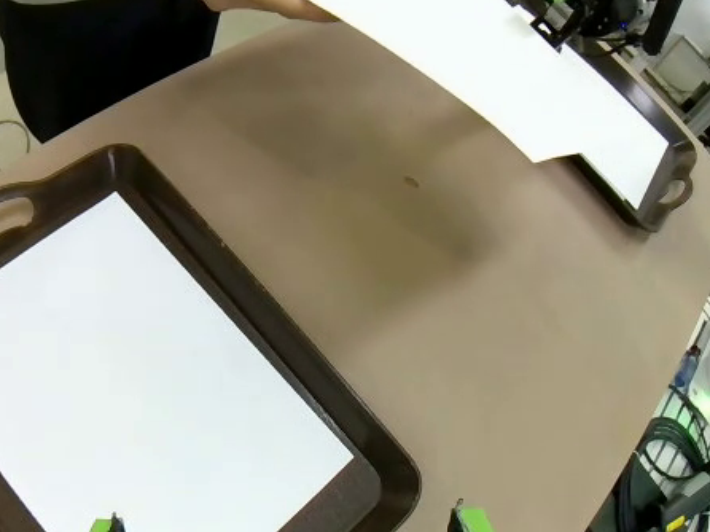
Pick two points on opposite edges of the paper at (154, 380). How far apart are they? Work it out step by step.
True size ≈ 20.8 cm
Edge pixels: (22, 498), (226, 317)
Apparent size = √((226 − 22)² + (498 − 317)²) = 273 px
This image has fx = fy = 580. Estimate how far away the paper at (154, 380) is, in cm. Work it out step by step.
Distance from the camera = focal length × true size / apparent size = 580 × 20.8 / 273 = 44.2 cm
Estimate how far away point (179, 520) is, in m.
0.397
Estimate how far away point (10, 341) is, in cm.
41.1
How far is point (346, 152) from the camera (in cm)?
54.3
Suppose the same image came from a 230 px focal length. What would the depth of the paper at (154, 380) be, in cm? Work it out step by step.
Distance from the camera = focal length × true size / apparent size = 230 × 20.8 / 273 = 17.5 cm
